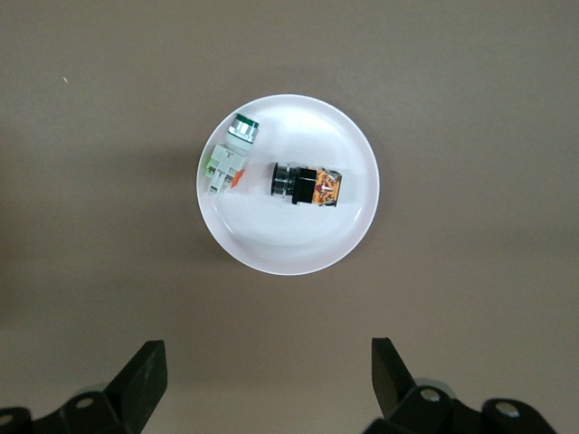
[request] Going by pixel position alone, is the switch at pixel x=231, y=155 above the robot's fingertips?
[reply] yes
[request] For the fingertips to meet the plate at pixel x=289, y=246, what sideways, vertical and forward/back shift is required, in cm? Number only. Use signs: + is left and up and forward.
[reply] (-1.1, 0.4, 22.0)
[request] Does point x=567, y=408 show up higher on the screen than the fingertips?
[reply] no
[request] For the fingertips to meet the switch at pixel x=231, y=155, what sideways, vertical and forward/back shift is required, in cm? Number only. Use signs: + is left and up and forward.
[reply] (4.4, 9.8, 17.7)
